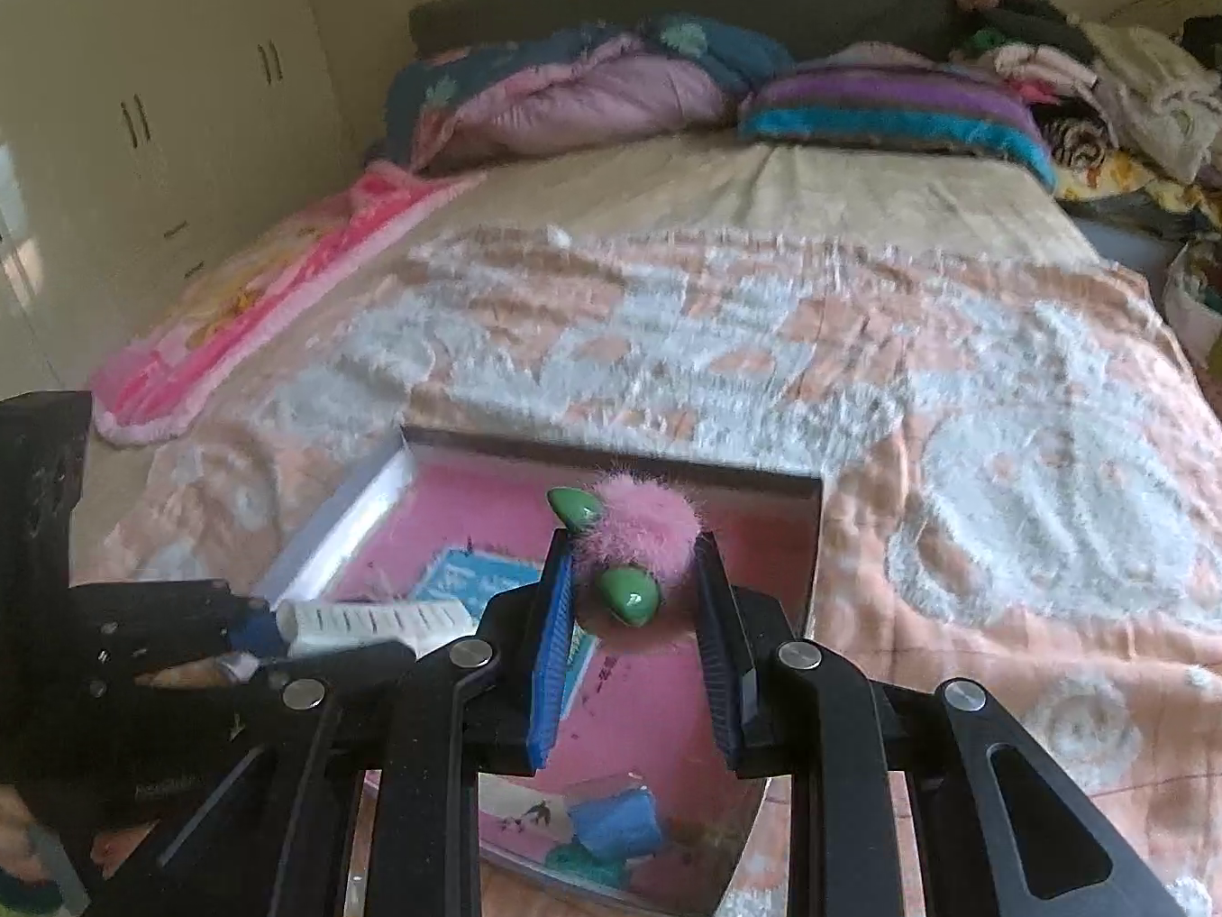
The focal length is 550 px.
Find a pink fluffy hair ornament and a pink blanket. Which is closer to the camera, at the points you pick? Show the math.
Pink fluffy hair ornament: pixel (635, 529), depth: about 11.9 cm
Pink blanket: pixel (195, 362), depth: about 64.2 cm
Comparison: 11.9 < 64.2
Closer to the camera: pink fluffy hair ornament
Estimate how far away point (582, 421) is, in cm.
41.2
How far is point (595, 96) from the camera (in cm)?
110.7
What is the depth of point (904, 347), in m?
0.418
